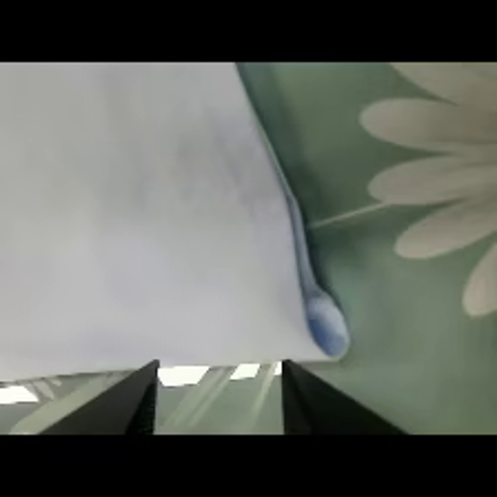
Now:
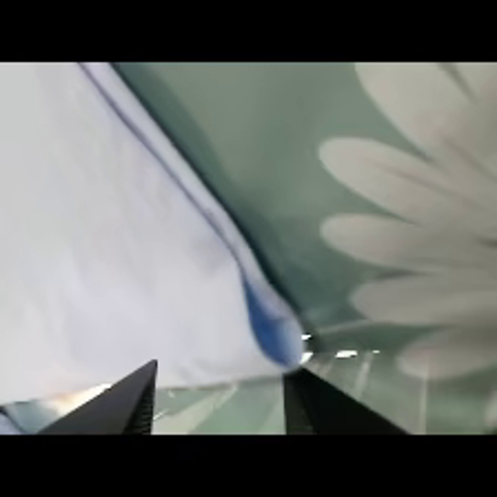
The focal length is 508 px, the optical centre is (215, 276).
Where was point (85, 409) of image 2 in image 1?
on the gripper
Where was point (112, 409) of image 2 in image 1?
on the gripper
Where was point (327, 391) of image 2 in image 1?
on the gripper
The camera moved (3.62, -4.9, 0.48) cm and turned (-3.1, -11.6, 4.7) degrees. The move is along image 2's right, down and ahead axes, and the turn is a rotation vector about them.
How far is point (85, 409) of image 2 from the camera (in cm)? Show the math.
Match in image 1: it moves with the camera, so can't triangulate
Depth ≈ 14.5 cm
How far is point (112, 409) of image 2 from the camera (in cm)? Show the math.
Match in image 1: it moves with the camera, so can't triangulate
Depth ≈ 14.5 cm
